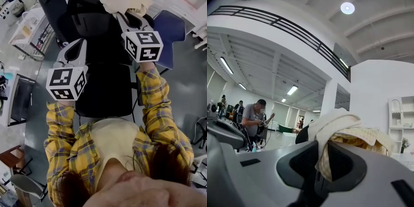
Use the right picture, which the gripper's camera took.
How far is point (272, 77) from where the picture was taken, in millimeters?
2356
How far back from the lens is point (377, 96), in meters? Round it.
1.26
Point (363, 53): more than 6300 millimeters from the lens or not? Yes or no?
no
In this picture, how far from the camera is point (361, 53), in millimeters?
3265
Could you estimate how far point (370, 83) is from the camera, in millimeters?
1520
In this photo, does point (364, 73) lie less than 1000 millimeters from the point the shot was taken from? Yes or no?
no
